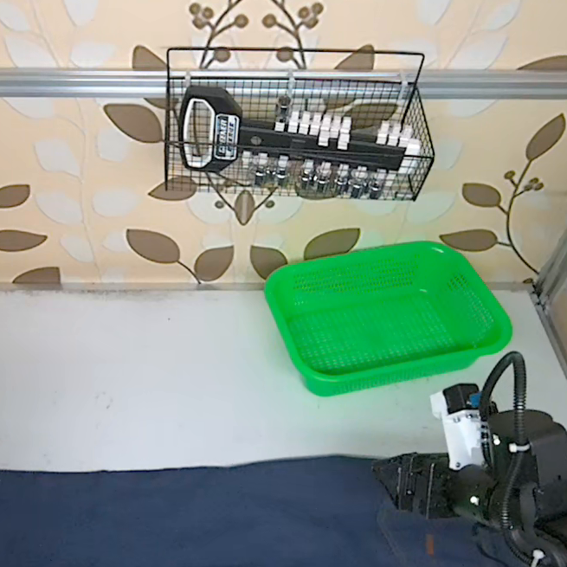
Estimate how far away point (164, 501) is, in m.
0.94
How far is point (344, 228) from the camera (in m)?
1.17
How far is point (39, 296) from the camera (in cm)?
121.8
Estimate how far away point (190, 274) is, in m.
1.25
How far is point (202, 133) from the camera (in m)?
0.88
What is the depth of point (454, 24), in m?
0.89
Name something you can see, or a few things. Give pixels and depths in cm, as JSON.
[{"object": "green perforated plastic basket", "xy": [354, 319], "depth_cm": 117.4}, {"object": "black handheld tool in basket", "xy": [213, 135], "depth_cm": 86.7}]
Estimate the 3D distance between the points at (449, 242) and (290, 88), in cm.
46.5
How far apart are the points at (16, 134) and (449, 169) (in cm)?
71.0
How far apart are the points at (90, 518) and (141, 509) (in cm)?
7.5
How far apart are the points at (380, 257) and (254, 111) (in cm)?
42.9
